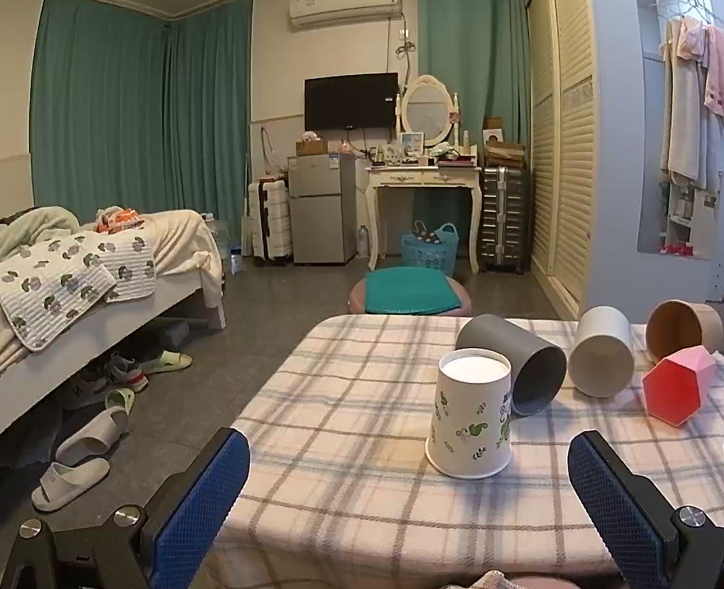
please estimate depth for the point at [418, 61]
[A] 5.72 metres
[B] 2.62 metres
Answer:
B
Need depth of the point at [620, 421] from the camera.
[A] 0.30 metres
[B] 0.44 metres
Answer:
A
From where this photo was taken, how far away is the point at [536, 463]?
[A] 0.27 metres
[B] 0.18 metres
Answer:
A
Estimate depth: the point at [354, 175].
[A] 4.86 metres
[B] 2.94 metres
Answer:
B
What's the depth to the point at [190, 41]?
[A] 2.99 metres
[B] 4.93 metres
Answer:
A
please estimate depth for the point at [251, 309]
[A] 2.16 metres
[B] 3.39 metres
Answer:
A
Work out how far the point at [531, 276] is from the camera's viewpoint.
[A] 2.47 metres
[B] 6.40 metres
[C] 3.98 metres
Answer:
A
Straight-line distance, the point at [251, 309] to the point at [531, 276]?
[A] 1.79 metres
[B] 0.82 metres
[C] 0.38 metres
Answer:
A
